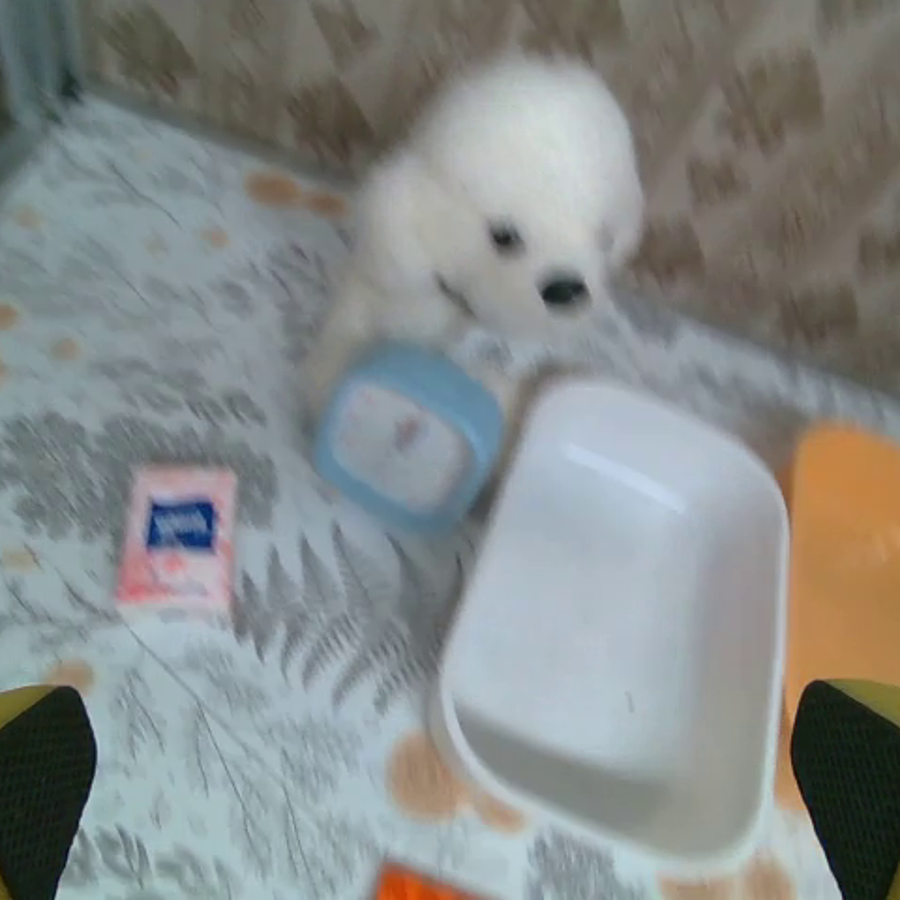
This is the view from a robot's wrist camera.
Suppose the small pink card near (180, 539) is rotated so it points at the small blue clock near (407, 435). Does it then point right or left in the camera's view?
right
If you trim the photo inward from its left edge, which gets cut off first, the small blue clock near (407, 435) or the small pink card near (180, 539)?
the small pink card
